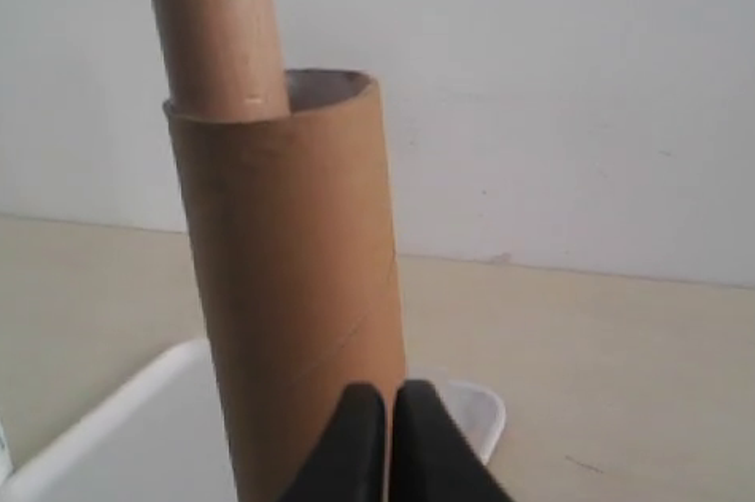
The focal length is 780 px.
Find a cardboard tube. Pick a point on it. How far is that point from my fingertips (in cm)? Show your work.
Where the fingertips would meet: at (391, 437), depth ~ 12.0 cm
Cardboard tube: at (286, 197), depth ~ 16.5 cm
Forward = object depth - fingertip depth = 16.5 - 12.0 = 4.5 cm
Right of the fingertips ~ -2.2 cm
Down from the fingertips ~ -3.9 cm
Straight-line distance = sqrt(forward**2 + right**2 + down**2) = sqrt(4.5**2 + (-2.2)**2 + (-3.9)**2) = 6.3 cm
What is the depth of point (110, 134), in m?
0.797
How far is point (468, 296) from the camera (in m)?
0.635
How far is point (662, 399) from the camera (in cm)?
48.5
